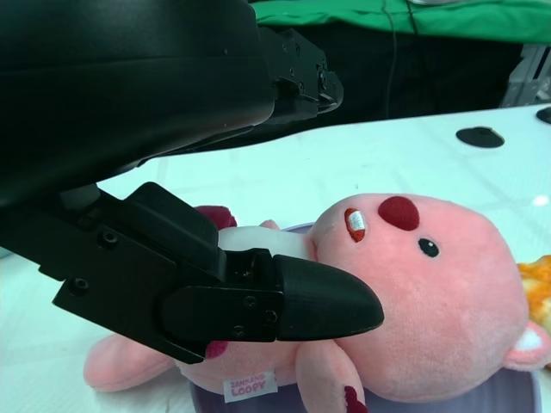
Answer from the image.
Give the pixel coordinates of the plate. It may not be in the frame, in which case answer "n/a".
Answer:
516,397
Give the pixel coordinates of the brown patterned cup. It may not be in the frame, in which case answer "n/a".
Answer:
n/a
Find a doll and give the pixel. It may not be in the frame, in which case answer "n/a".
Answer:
430,293
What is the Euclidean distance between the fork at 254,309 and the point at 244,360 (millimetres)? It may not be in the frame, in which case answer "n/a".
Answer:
n/a
